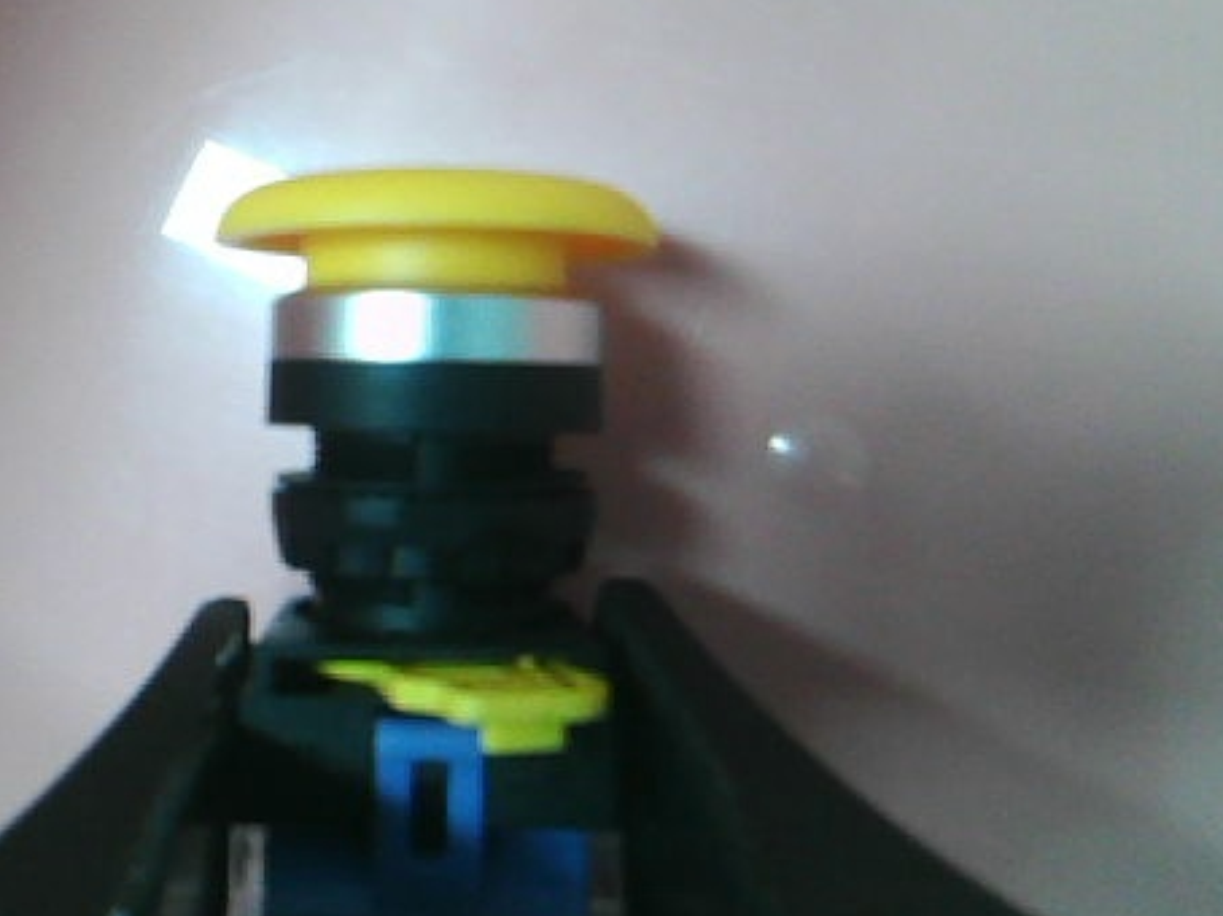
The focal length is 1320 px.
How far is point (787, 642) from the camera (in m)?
0.13
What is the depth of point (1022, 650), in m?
0.13
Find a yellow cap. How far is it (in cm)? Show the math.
Position in the image: (435, 230)
Endpoints: (222, 224), (655, 235)
Size in pixels = √((655 - 222)² + (235 - 224)²) = 433 px
Physical size ≈ 3.6 cm
Distance = focal length · physical size / size in pixels = 1320 · 3.6 / 433 = 11.0 cm
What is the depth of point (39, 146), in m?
0.14
